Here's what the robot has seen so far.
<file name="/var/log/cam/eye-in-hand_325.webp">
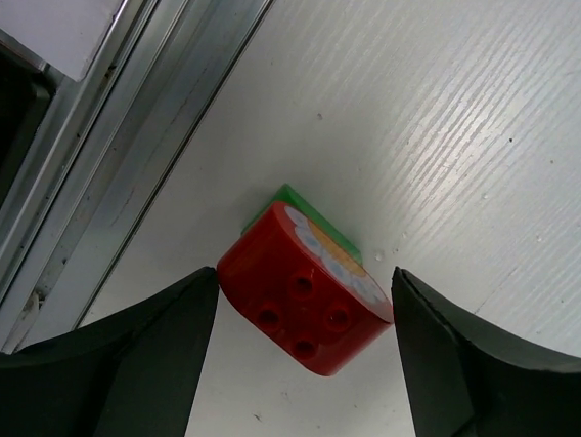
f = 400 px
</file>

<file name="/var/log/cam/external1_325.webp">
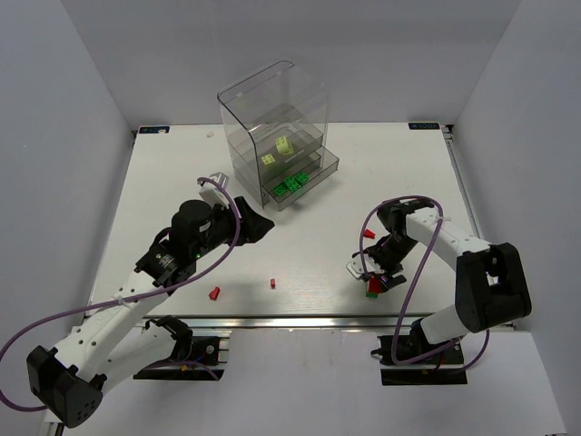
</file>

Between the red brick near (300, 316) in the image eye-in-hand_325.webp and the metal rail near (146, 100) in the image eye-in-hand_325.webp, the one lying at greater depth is the metal rail.
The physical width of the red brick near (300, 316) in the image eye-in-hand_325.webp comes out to 60mm.
